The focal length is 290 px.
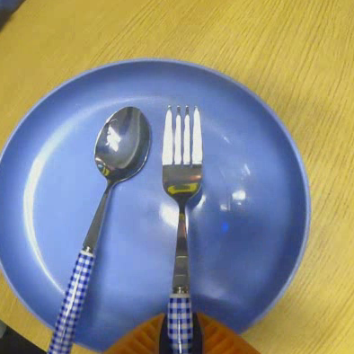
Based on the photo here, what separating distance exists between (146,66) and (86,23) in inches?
4.80

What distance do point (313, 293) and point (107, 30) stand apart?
294 mm

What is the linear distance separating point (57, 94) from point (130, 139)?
64mm

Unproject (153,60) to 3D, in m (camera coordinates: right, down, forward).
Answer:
(-0.016, -0.089, 0.181)

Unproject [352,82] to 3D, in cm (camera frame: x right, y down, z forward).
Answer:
(14.0, -9.1, 19.7)

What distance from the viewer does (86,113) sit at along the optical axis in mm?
196

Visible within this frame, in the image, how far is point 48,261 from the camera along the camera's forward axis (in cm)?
18.0

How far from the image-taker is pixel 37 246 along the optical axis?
0.182 metres

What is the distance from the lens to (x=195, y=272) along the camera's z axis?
173 millimetres

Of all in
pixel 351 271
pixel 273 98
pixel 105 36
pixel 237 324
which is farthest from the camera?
pixel 105 36

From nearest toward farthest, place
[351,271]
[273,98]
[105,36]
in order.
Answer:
1. [351,271]
2. [273,98]
3. [105,36]

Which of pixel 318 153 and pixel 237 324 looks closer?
pixel 237 324

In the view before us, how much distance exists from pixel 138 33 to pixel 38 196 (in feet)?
0.567

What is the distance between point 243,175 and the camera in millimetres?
182

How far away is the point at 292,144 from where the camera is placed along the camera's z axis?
16.2 centimetres

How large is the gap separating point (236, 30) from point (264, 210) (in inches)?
6.76

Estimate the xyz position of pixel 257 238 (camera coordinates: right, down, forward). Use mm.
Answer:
(49, 42, 170)

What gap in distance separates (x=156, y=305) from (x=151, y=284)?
16 mm

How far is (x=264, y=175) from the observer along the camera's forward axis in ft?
0.581

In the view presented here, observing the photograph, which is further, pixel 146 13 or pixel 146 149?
pixel 146 13

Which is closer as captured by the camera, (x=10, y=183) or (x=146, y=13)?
(x=10, y=183)

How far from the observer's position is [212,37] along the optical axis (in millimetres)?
218

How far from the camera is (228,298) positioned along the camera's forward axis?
0.162 metres
